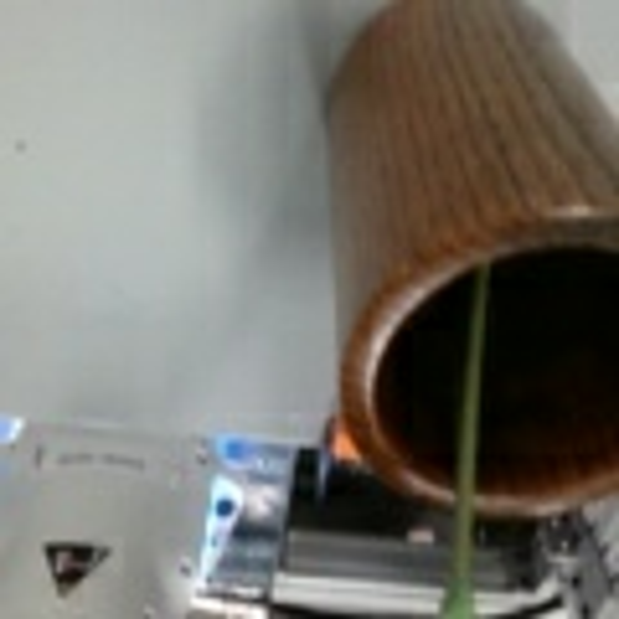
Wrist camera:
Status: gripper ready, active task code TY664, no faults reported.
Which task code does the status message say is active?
The active task code is TY664.
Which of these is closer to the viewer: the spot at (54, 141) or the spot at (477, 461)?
The spot at (477, 461)
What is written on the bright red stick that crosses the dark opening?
The thin stick crossing the dark opening is green, not red, and no writing can be seen on it.
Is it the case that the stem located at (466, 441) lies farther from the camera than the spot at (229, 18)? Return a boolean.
False
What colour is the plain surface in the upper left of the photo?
Light grey
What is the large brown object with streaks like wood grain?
A hollow cylinder, like a cup or vase
